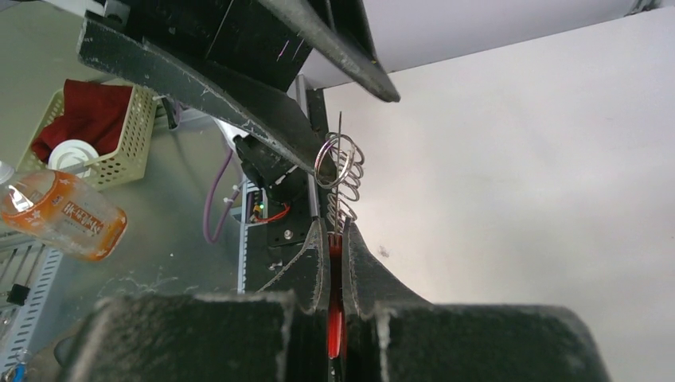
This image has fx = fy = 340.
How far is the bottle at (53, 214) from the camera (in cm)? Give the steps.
Real size ≈ 10.2 cm
Edge pixels: (41, 240), (72, 175)
Size in pixels = sqrt((72 - 41)^2 + (240 - 175)^2) = 72 px
Distance = focal length * real size / size in pixels = 340 * 10.2 / 72 = 48.2 cm
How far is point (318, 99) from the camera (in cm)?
70.7
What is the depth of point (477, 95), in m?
0.63
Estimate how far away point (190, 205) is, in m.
0.60
